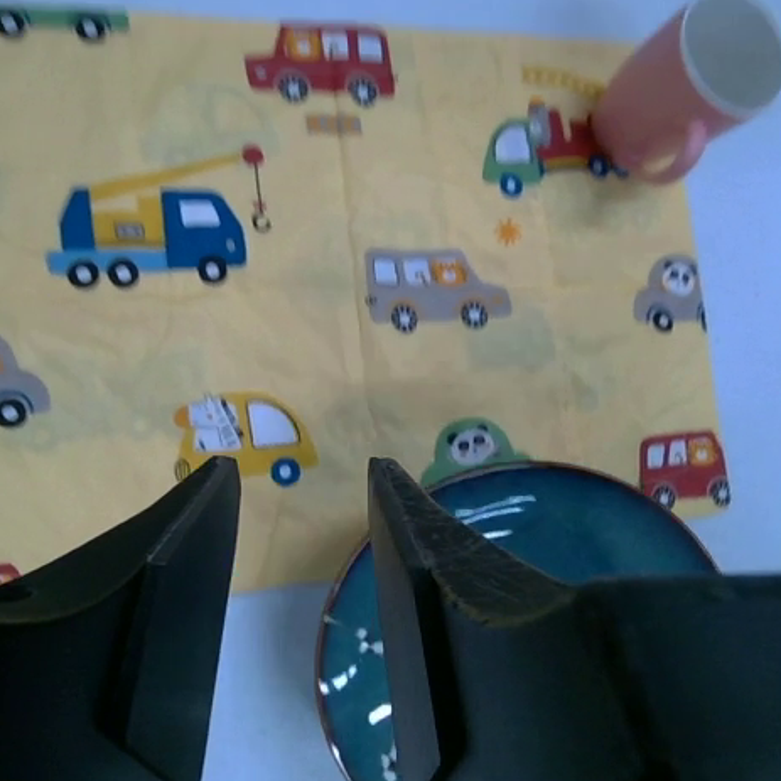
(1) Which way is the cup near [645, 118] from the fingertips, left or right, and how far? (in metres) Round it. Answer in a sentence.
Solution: To line the gripper up with the cup near [645, 118], it needs to move 0.22 metres right.
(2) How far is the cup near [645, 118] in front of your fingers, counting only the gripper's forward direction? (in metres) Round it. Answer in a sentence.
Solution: Counting only the direction the gripper points, the cup near [645, 118] is ahead of the jaw tips by 0.33 metres.
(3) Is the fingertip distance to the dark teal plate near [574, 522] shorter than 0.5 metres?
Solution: yes
